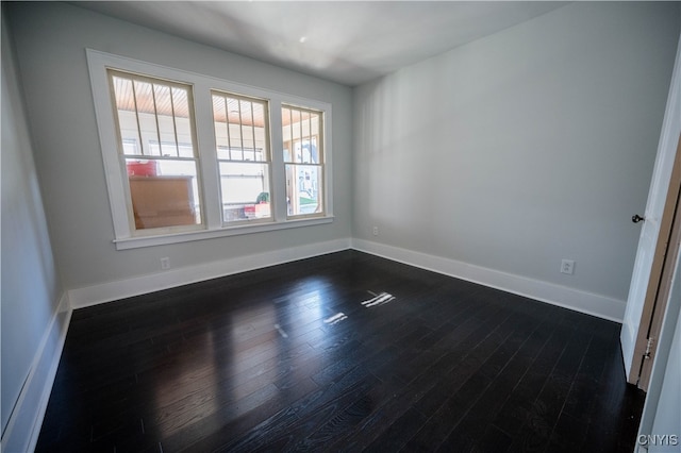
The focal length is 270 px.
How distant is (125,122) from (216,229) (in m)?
1.42

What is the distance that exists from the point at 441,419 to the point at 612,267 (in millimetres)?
2171

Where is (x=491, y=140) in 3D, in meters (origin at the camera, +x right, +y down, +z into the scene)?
(1.65, -0.94, 2.92)

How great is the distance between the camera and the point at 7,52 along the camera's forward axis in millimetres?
1941

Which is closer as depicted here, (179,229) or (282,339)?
(282,339)

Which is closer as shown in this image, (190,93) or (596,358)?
(596,358)

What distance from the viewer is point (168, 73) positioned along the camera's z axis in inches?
112

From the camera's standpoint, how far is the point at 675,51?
1921mm

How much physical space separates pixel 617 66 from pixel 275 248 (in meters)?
4.00

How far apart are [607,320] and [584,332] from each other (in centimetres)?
39

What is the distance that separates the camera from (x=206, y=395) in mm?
1544

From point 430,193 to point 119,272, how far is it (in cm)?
372

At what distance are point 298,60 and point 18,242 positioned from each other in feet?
10.3

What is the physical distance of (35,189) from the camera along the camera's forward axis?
7.09 feet

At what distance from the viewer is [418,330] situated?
87.0 inches

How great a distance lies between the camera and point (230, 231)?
346cm

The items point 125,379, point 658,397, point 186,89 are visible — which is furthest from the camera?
point 186,89

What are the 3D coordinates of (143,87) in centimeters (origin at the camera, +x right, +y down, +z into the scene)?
(-207, -146, 280)

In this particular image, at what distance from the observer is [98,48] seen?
247cm

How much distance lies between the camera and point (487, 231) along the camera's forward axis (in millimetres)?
3070

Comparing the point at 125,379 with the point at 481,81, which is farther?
the point at 481,81

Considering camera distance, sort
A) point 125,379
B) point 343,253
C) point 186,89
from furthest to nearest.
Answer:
point 343,253 > point 186,89 > point 125,379

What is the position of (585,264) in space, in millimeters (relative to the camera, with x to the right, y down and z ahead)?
(2258, 348, 2453)
